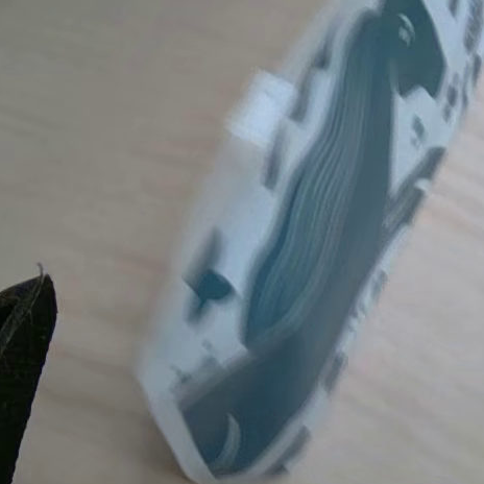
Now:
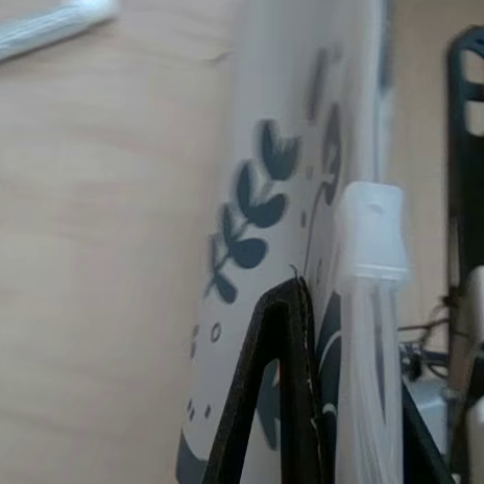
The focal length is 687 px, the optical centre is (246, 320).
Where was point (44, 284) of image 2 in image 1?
out of view
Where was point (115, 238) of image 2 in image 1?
out of view
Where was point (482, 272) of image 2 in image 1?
out of view
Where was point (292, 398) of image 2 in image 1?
on the gripper
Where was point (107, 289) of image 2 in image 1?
out of view
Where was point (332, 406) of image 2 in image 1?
on the gripper
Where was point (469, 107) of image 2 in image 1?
out of view
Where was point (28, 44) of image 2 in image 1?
out of view
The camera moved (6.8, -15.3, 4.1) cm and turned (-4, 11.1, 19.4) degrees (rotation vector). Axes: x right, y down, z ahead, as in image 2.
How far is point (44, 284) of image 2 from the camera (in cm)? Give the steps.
In image 1: out of view, so can't triangulate
Depth ≈ 22.5 cm
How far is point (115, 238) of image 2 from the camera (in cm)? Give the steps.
In image 1: out of view, so can't triangulate
Depth ≈ 23.5 cm
